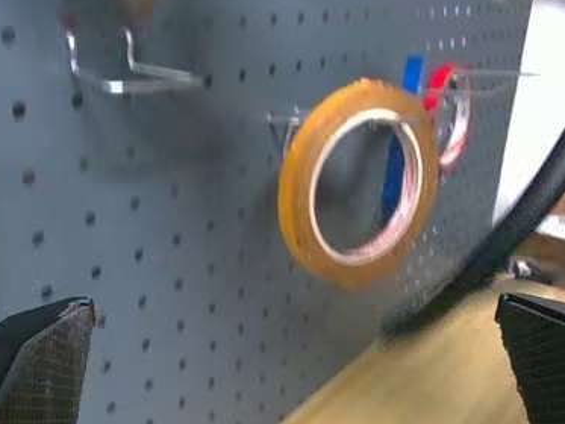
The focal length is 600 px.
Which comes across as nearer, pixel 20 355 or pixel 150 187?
pixel 20 355

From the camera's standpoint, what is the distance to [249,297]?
0.332 m

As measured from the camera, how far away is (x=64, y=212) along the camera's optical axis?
0.743ft

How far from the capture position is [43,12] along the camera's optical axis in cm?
20.4

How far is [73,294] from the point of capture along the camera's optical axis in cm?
23.7

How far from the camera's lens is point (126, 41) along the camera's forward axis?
0.233m

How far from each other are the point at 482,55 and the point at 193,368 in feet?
1.227

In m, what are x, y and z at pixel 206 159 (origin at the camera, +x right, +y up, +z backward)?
(-0.036, 0.024, -0.283)

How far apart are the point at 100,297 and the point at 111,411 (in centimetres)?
5.8

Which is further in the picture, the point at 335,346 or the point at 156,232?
the point at 335,346

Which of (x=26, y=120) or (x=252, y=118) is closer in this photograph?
(x=26, y=120)

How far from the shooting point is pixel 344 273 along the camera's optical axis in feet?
1.091

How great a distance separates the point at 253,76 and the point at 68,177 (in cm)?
11.2

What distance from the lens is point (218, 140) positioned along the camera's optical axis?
28.7 centimetres

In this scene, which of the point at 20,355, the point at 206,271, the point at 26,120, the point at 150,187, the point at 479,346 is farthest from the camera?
the point at 479,346

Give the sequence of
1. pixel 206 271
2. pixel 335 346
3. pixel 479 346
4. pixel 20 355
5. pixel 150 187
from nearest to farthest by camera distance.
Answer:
pixel 20 355 → pixel 150 187 → pixel 206 271 → pixel 335 346 → pixel 479 346

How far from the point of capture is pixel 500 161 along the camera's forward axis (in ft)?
2.120

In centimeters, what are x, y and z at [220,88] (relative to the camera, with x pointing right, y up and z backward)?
(-2.9, 5.7, -28.1)

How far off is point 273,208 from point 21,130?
0.155 meters

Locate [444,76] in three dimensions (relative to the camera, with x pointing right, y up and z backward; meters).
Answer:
(0.118, 0.099, -0.454)

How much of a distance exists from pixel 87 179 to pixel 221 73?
8.4cm

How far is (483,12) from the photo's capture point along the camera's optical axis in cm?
50.9

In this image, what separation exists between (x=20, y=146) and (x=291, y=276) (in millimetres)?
194
